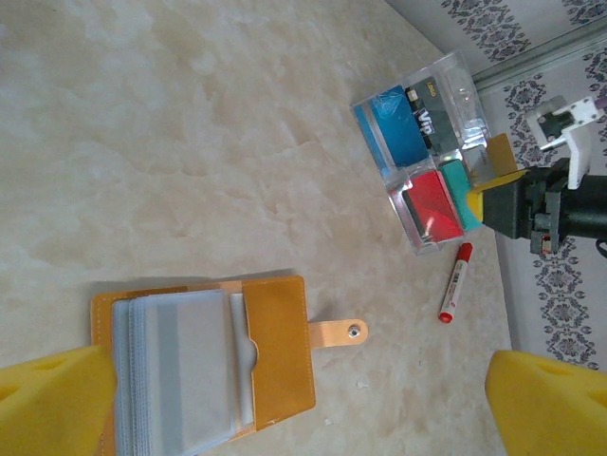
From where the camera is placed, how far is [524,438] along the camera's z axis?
0.08 metres

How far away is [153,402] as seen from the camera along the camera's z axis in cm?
20.5

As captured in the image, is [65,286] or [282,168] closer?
[65,286]

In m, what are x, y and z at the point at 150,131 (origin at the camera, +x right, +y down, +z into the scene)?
(-0.097, -0.065, 0.244)

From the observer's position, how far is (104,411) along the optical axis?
0.09 m

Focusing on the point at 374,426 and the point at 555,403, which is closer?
the point at 555,403

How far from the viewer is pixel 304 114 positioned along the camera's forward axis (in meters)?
0.36

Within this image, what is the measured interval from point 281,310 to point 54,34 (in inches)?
8.95

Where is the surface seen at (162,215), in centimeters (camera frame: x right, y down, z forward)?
(-8.7, -1.0, 24.1)

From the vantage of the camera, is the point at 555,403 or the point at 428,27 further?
the point at 428,27

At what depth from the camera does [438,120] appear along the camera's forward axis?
0.41 m

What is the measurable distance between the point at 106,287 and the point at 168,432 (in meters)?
0.09

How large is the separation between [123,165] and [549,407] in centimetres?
23.3

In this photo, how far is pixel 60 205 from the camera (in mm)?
201

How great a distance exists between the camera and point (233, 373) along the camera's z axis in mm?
251

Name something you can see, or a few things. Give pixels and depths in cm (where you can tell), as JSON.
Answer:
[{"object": "clear box", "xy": [465, 90]}, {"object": "red marker", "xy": [456, 282], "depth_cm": 50.5}, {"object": "card holder", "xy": [275, 347], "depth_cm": 27.7}]

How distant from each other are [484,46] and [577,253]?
0.41 metres

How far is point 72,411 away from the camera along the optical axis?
0.256 feet
